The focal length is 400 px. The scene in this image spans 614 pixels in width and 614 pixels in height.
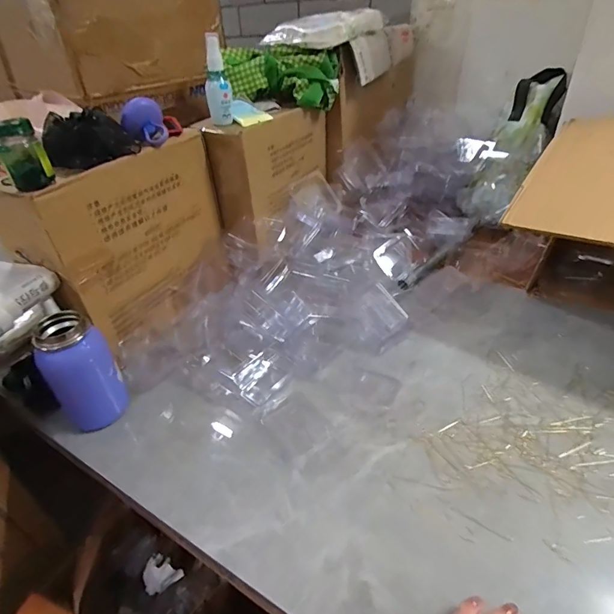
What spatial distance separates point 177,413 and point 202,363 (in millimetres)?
79

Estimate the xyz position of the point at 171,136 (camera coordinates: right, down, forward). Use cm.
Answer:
(-19.5, -24.6, 58.3)

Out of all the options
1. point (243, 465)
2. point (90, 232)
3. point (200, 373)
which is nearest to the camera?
point (243, 465)

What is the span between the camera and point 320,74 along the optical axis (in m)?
0.72

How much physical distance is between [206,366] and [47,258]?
9.51 inches

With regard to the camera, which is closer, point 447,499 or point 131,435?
point 447,499

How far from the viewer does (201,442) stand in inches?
19.10

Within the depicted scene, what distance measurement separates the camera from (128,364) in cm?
58.1

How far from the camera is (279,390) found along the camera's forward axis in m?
0.55

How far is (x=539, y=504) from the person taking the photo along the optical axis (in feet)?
1.34

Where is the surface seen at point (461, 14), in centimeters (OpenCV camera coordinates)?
(35.2, -66.6, 91.9)

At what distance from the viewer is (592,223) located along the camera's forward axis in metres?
0.50

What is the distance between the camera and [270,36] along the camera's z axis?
73.1 centimetres

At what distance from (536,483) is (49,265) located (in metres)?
0.62

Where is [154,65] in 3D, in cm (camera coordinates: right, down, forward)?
(-28.0, -44.2, 74.1)

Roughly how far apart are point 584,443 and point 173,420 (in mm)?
487

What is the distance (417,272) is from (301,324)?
10.10 inches

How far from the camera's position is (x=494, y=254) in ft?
2.54

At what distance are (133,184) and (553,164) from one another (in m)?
0.61

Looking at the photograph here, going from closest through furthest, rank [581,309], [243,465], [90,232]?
1. [243,465]
2. [90,232]
3. [581,309]

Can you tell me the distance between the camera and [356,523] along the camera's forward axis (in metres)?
0.40

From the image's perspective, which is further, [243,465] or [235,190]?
[235,190]

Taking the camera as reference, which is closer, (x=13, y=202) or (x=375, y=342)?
(x=13, y=202)
